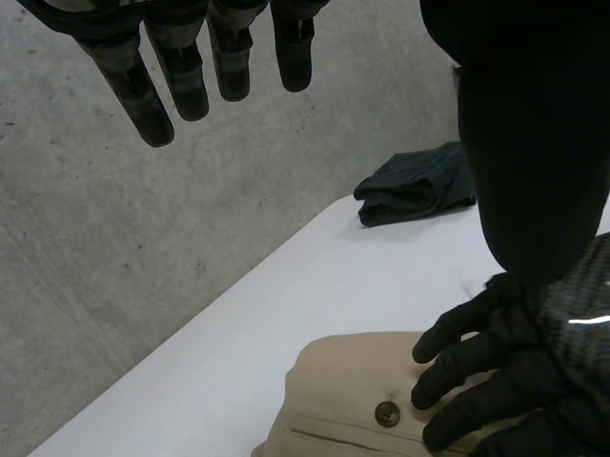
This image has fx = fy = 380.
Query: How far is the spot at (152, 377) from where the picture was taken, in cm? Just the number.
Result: 56.2
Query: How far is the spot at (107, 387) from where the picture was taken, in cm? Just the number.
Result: 60.9
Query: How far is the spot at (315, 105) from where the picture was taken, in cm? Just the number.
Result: 100.3
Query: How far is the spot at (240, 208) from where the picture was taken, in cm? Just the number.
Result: 81.6
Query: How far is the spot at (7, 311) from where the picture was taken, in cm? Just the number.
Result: 53.4
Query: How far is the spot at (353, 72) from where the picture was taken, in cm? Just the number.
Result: 112.4
